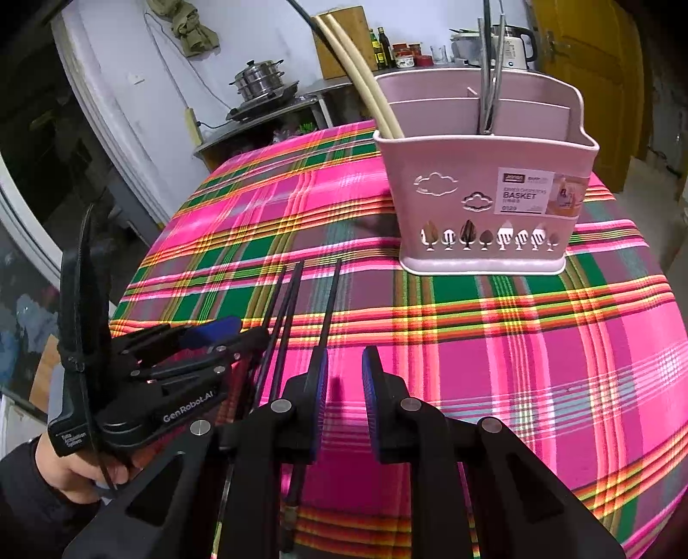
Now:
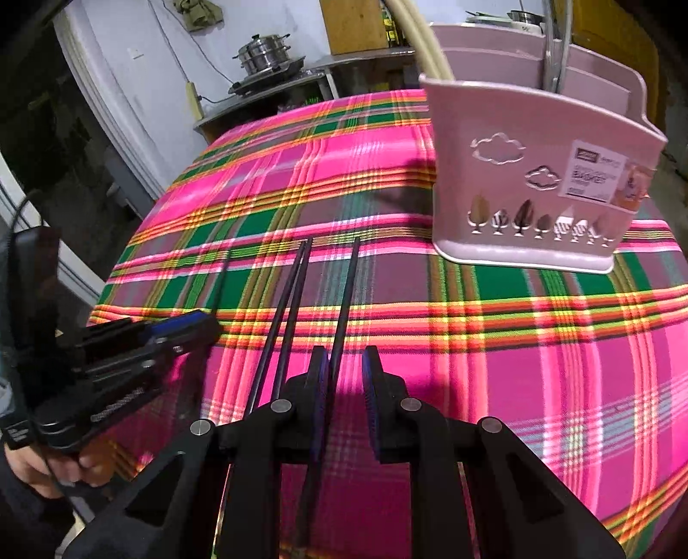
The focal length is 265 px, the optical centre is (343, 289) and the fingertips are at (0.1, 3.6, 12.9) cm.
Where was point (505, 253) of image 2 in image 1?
[457, 264]
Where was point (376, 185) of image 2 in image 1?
[356, 213]
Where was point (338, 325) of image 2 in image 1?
[323, 328]
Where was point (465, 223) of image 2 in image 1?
[419, 243]
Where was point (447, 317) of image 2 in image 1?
[407, 318]
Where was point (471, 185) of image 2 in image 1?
[419, 214]
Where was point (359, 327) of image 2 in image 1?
[339, 328]
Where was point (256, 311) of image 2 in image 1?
[260, 320]
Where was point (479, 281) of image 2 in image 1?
[435, 288]
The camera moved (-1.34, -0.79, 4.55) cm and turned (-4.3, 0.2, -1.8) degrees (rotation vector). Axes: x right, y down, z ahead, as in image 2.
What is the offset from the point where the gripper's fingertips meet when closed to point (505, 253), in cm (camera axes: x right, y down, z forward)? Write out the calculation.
Same point in image 1: (457, 264)
Lens distortion: too large to triangulate
Depth by eye ≈ 14.3 cm
Right of the camera ≈ 10.2 cm
Down from the camera ≈ -2.2 cm
Offset = (right, down, depth) - fingertips = (10.2, -2.2, 14.3) - (0.1, 3.6, 12.9) = (10.1, -5.8, 1.4) cm
Between the fingers? no
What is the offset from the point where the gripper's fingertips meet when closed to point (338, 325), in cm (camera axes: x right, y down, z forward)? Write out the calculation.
Same point in image 1: (323, 328)
Lens distortion: small
With the camera's turn undone = (323, 328) rotated by (4.3, -0.2, 1.8) degrees = (321, 307)
Shift in y = 307 - 325 = -18 px
Pixels from centre = 307 - 289 = 18 px
Depth = (focal length × move down - pixels from centre × move ahead) / shift = (265 × (-0.79) - 18 × 4.55) / (-18) = (-209.35 - 81.9) / (-18) = -291.25 / (-18) = 16.2 cm
Right of the camera = (x - centre x) × depth / focal length = (338 - 343) × 16.2 / 265 = -0.3 cm
Down from the camera = (y - centre y) × depth / focal length = (325 - 289) × 16.2 / 265 = 2.2 cm
Offset = (right, down, depth) - fingertips = (-0.3, 2.2, 16.2) - (0.1, 3.6, 12.9) = (-0.4, -1.4, 3.3) cm
Between the fingers? no
